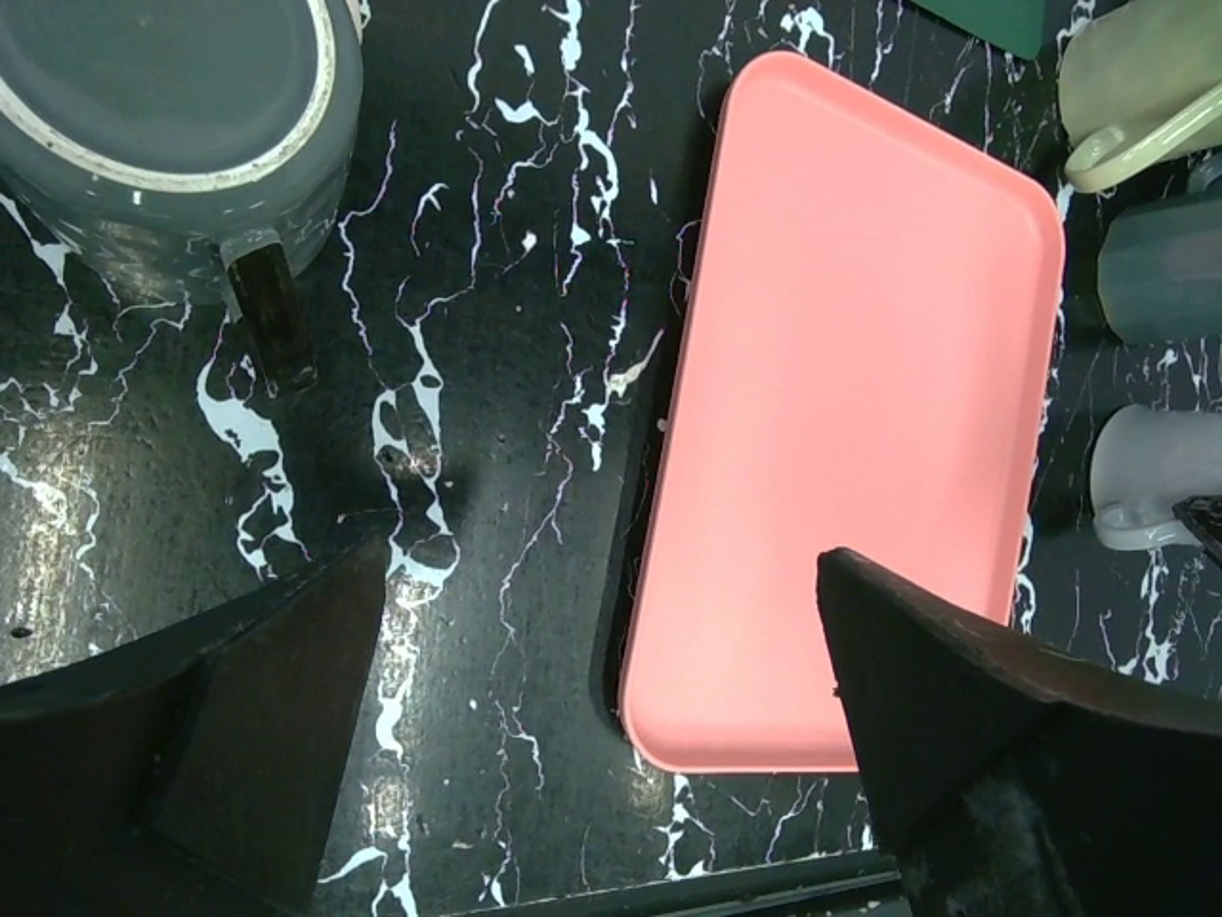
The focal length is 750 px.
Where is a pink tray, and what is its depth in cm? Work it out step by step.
Location: (860, 383)
Opposite edges: (792, 773), (910, 115)
Apparent span = √((910 − 792)² + (773 − 115)²) = 668 px
Actual span ≈ 31.2 cm
Distance from the camera = focal length × actual span / apparent span = 750 × 31.2 / 668 = 35.0 cm
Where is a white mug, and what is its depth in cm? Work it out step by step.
Location: (1148, 478)
Opposite edges: (1155, 409), (1155, 547)
Apparent span = 547 − 409 = 138 px
Actual span ≈ 8.0 cm
Distance from the camera = focal length × actual span / apparent span = 750 × 8.0 / 138 = 43.5 cm
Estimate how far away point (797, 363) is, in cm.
33.5
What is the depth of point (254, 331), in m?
0.19
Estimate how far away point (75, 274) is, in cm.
22.1
